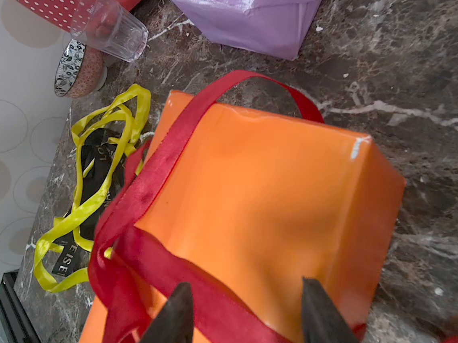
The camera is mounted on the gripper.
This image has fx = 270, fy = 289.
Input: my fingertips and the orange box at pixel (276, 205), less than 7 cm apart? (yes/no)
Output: Yes
